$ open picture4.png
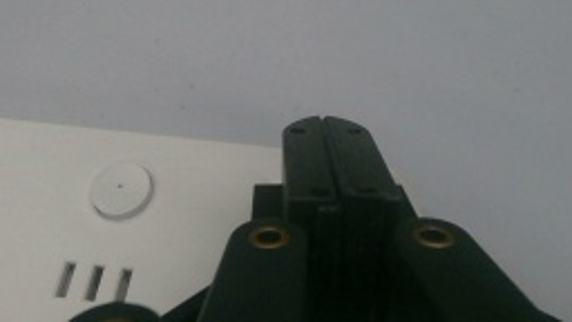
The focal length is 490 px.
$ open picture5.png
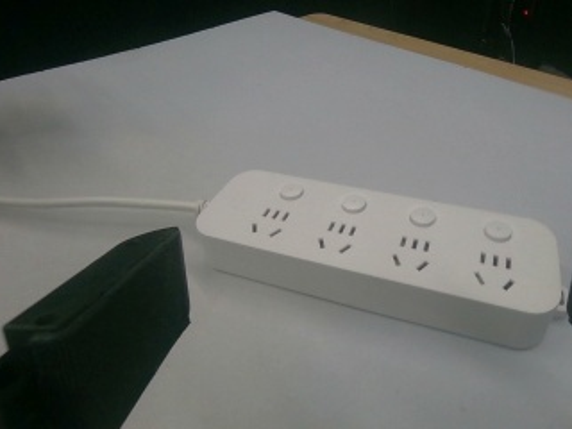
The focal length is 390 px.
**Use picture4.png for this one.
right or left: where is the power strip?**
Left

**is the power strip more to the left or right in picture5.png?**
Right

